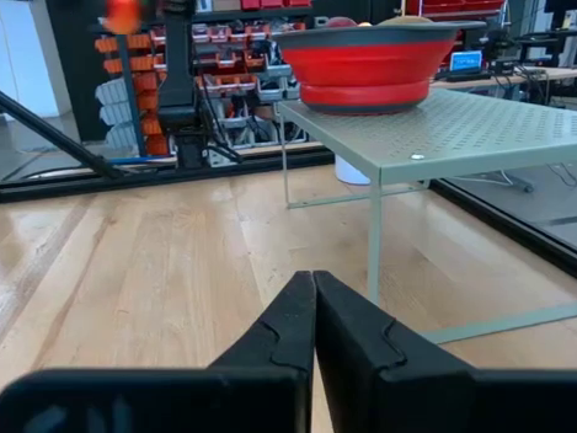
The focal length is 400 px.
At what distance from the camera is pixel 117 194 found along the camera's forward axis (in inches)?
27.10

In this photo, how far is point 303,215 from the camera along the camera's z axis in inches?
22.21

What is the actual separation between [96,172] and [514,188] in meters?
2.960

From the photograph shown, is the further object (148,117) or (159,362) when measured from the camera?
(148,117)

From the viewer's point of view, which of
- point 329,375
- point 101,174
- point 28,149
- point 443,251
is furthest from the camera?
point 28,149

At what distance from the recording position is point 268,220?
55.7 cm

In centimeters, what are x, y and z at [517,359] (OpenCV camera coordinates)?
(17.2, 10.8, 30.3)

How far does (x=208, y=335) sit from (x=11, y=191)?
55.7 centimetres

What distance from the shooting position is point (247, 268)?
44.2 centimetres

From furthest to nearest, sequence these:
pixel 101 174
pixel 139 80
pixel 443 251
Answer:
pixel 139 80, pixel 101 174, pixel 443 251

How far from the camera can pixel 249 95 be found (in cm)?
231.0

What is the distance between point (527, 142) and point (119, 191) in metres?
0.636

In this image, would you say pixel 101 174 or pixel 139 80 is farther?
pixel 139 80

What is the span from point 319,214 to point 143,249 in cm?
24.2

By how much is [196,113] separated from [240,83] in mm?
1693

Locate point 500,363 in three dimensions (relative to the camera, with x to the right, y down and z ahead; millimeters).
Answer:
(158, 110, 300)

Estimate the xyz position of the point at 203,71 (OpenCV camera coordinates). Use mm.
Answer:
(-491, -832, 2258)

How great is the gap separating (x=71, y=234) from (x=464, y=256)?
512 mm

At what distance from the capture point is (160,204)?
0.634 metres

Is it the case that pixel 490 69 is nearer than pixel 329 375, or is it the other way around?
pixel 329 375

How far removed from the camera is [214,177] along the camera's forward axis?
0.744 m

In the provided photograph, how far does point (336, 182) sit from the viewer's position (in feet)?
2.250

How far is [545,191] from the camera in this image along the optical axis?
2.853 m
